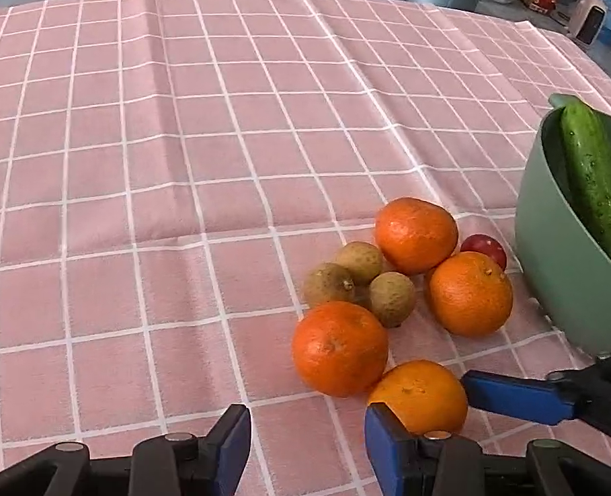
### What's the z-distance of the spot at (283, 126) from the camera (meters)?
From the lens, the spot at (283, 126) is about 0.342 meters away.

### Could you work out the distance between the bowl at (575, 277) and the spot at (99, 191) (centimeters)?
The direct distance between the bowl at (575, 277) and the spot at (99, 191) works out to 26.6 centimeters.

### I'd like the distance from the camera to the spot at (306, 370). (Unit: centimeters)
The spot at (306, 370) sits 20.6 centimeters from the camera.

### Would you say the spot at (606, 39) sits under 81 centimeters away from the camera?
no

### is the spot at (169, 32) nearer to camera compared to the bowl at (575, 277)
no

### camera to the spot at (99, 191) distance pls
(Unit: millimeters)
From the viewpoint of this photo, the spot at (99, 191) is 273 millimeters away.

